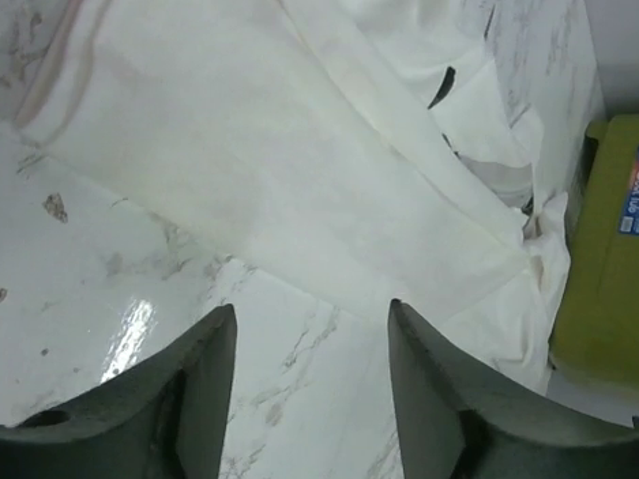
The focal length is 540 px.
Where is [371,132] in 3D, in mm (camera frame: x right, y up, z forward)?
(31, 64, 320)

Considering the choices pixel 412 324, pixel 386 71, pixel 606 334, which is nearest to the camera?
pixel 412 324

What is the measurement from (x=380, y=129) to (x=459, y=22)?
0.251ft

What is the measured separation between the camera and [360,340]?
347 mm

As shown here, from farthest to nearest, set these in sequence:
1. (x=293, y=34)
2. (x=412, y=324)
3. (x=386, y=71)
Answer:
(x=386, y=71) > (x=293, y=34) > (x=412, y=324)

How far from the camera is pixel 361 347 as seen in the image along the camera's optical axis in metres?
0.349

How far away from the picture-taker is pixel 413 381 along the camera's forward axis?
0.352ft

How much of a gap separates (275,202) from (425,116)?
0.117 metres

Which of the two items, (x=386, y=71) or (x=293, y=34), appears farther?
(x=386, y=71)

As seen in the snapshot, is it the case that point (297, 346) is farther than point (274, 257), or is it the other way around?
point (297, 346)

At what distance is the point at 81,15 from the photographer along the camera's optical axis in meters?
0.179

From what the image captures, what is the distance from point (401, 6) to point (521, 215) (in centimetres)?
22.6

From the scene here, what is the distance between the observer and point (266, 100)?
0.824 ft

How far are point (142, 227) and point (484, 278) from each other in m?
0.349

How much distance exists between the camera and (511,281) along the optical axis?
49.9 cm

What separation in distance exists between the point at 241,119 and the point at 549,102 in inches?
17.72

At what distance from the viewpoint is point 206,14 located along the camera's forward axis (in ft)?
0.715

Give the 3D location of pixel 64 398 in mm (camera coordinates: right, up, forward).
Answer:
(-94, -58, 193)

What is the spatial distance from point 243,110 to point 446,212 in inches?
8.48

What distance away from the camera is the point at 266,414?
28.5 centimetres

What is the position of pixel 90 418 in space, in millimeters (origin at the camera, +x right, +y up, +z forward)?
(-32, -25, 74)

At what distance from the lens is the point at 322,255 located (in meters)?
0.302

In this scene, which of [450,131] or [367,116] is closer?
[367,116]
